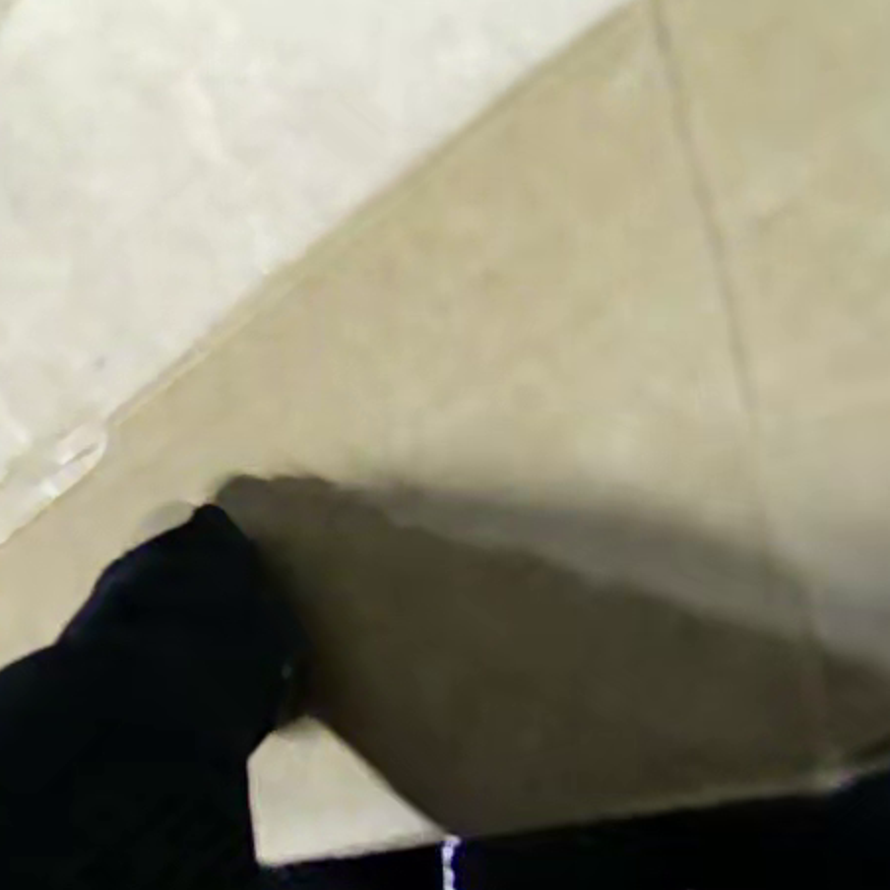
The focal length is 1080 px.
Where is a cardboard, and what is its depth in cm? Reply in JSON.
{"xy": [810, 347], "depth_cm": 8.3}
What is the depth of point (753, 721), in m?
0.092
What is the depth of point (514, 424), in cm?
10.2
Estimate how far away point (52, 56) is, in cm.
13.0
